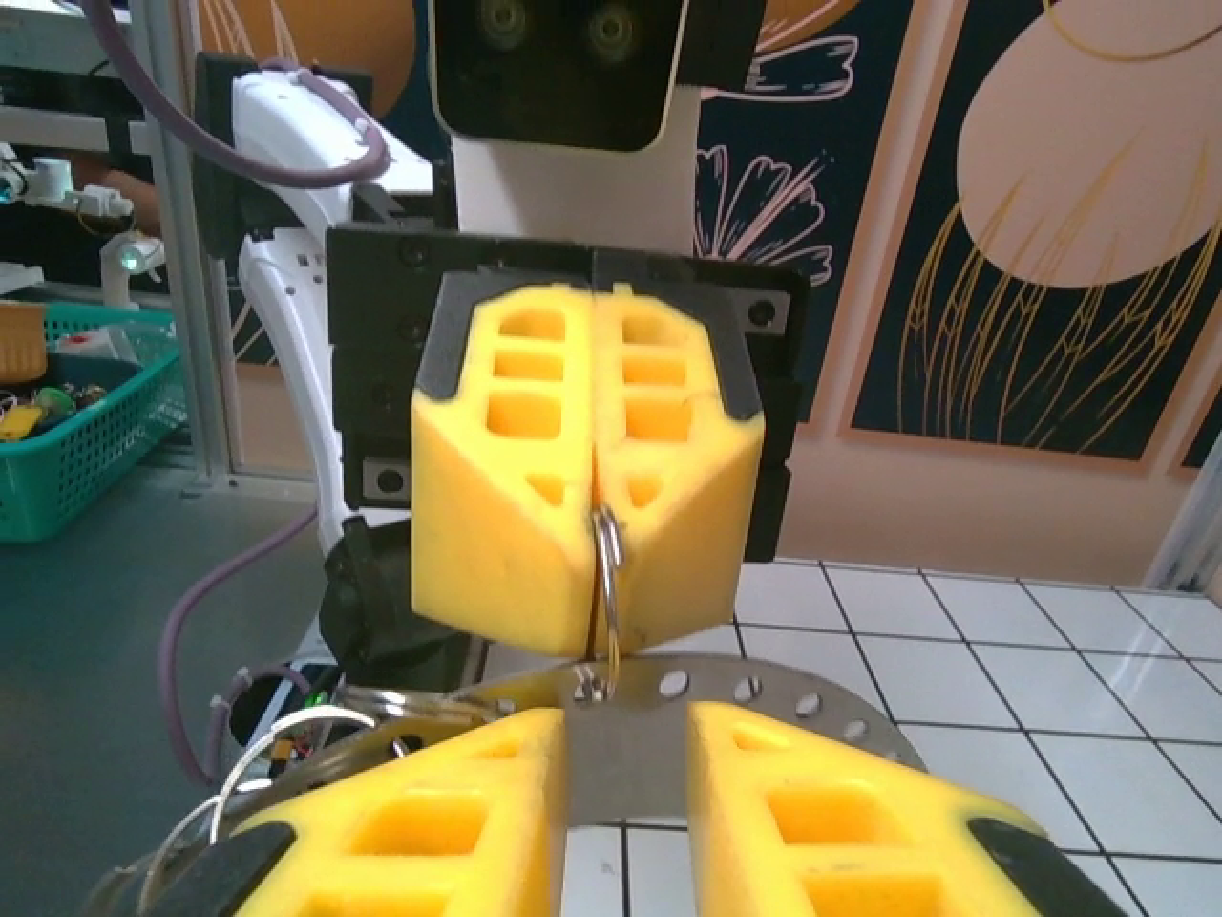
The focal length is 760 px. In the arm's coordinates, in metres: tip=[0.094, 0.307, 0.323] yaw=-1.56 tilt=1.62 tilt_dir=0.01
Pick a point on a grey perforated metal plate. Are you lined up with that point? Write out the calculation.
Grey perforated metal plate: at (766, 694)
Spot straight below the gripper: (627, 745)
Error right in the picture ~ 0.019 m
Error up in the picture ~ 0.010 m
Picture right, in the arm's axes = (cos(yaw), sin(yaw)) = (cos(-1.56), sin(-1.56)) = (0.011, -1.000)
Picture up, in the arm's axes = (-sin(yaw), cos(yaw)) = (1.000, 0.011)
Move = error right * picture right + error up * picture up = 0.019 * (0.011, -1.000) + 0.010 * (1.000, 0.011) = (0.010, -0.019) m
New position = tip + move = (0.094, 0.307) + (0.010, -0.019) = (0.104, 0.288) m
Length of the move = sqrt(0.010**2 + (-0.019)**2) = 0.021 m
Lined up (within 0.02 m)? 0.021 >= 0.02, so no
